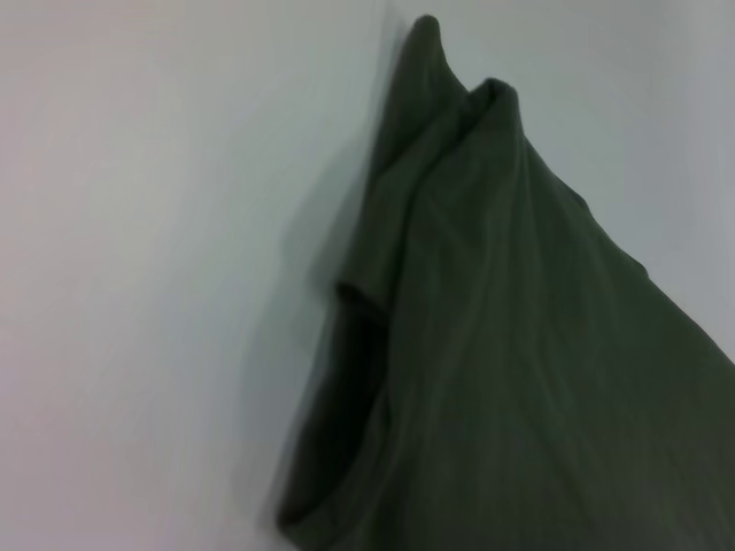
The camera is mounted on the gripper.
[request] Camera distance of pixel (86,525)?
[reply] 16.0 cm.
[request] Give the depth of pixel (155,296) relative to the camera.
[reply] 18.9 cm.
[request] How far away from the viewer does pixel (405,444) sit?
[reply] 23.3 cm.
